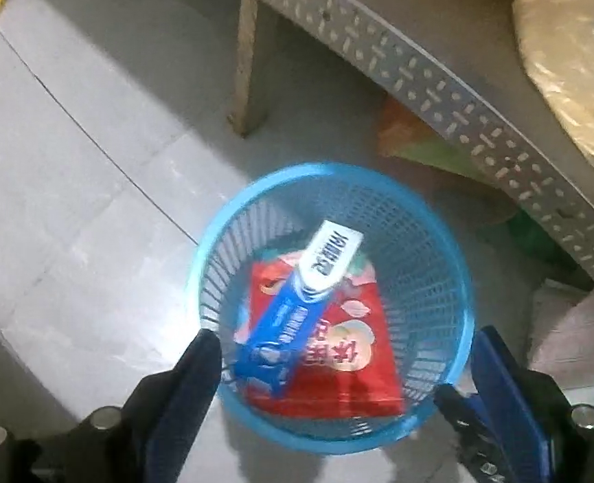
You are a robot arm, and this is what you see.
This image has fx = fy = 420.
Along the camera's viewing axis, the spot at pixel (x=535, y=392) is 8 centimetres out.
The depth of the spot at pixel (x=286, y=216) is 43 centimetres.
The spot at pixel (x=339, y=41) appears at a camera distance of 29 centimetres.
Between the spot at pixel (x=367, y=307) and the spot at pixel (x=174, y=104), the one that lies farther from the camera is the spot at pixel (x=174, y=104).
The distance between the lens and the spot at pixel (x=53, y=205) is 54 centimetres.
